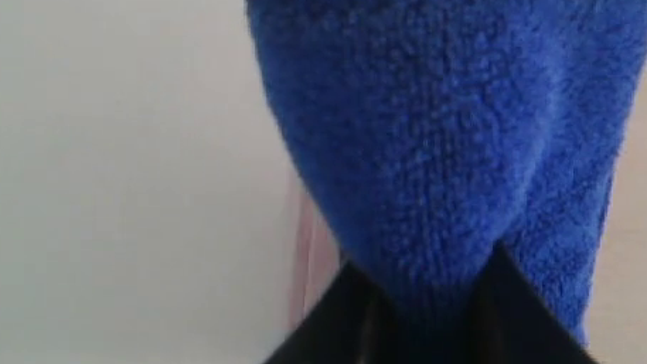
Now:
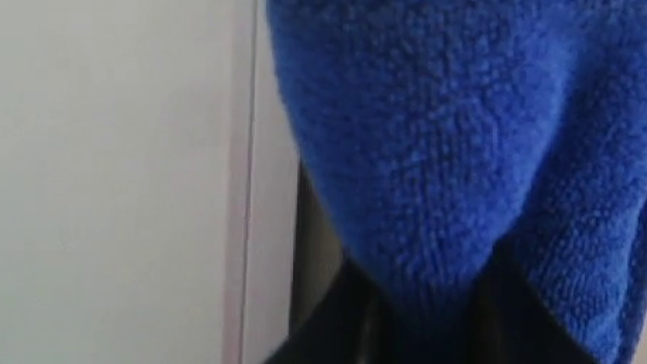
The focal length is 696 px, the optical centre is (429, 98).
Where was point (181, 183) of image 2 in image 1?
[248, 84]
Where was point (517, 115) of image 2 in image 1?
moved
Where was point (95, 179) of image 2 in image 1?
[184, 80]
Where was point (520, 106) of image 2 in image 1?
moved
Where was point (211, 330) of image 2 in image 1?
[266, 202]
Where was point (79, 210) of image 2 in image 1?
[171, 105]
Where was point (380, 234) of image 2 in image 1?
moved
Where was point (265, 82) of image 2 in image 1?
hidden
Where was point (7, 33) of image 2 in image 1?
out of view
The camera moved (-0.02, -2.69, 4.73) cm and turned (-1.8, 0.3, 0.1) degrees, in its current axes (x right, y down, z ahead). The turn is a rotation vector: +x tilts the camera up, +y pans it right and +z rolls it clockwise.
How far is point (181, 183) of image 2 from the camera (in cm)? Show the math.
Same point in image 1: (248, 84)
Lens distortion: small
Without the rotation = (248, 84) rotated by (1.8, -0.3, -0.1) degrees = (244, 62)
Parallax in y = 62 - 183 = -121 px
Pixels from centre = 62 - 98 = -36 px
Depth = (focal length × move down - pixels from centre × move ahead) / parallax = (696 × (-2.69) - (-36) × 4.73) / (-121) = (-1872.24 - (-170.28)) / (-121) = -1701.96 / (-121) = 14.1 cm
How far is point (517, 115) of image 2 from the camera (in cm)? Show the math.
Same point in image 1: it moved, so can't triangulate
Depth ≈ 9.8 cm
